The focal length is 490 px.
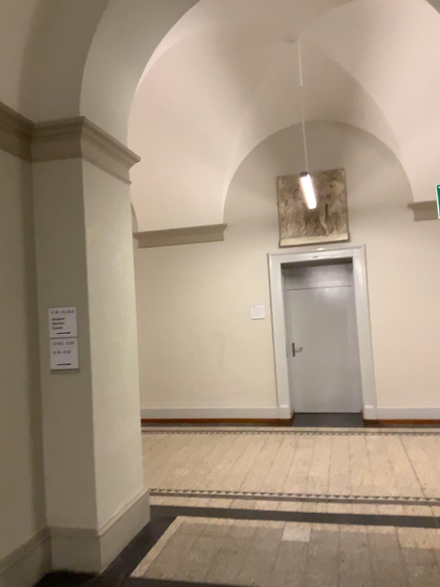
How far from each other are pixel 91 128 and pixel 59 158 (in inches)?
15.8

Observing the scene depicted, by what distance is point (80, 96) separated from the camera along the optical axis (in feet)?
11.2

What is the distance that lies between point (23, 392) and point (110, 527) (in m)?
1.12

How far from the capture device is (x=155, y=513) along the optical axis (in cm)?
407

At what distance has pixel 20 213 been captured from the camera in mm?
3277

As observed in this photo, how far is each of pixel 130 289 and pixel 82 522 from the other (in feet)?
5.65

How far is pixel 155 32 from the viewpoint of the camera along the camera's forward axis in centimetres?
388

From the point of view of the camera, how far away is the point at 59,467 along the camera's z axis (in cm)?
324

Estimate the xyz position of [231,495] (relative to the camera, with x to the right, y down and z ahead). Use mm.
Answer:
(113, 1885, 4406)

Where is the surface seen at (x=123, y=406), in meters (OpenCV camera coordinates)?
(-0.73, 0.91, 3.71)

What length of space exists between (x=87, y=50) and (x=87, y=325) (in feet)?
6.29

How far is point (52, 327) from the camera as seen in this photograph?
10.9 ft

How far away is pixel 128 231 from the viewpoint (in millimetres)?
4086

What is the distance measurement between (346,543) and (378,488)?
3.51 ft

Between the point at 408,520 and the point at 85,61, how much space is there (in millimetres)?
4123

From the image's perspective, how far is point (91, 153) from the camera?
3566mm

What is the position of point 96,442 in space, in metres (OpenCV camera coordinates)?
(-0.83, 1.04, 3.27)

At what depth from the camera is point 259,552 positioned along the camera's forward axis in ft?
10.9
